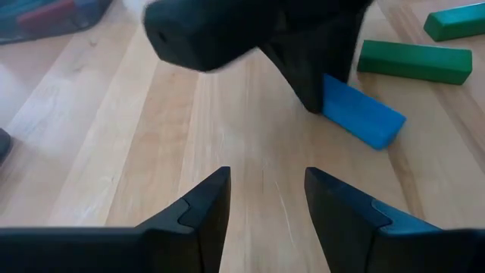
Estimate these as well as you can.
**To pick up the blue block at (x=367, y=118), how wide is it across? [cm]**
2.6 centimetres.

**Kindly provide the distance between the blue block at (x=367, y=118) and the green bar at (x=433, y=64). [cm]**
7.8 centimetres.

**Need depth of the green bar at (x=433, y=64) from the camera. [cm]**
18.0 centimetres.

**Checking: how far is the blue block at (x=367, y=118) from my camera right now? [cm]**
15.7 centimetres.

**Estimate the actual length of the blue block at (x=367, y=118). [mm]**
52 millimetres.

